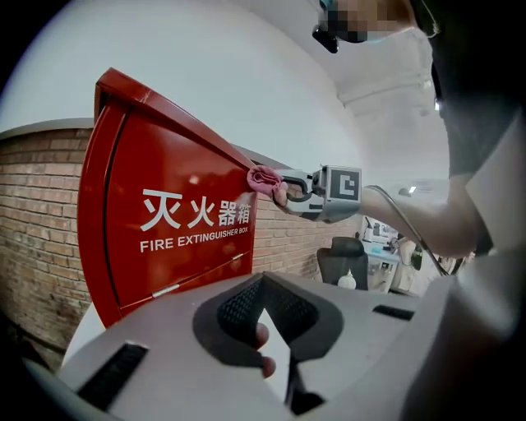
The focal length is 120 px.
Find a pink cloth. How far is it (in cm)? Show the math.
Location: (264, 180)
Endpoints: (261, 192), (273, 169)
Apparent span = √((273 − 261)² + (192 − 169)²) = 26 px
Real span ≈ 5.2 cm
Depth = focal length × real span / apparent span = 120 × 5.2 / 26 = 24.0 cm
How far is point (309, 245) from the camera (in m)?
1.072
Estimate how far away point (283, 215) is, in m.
0.856
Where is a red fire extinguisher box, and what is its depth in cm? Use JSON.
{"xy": [167, 201], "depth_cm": 12.0}
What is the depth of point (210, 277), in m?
0.192
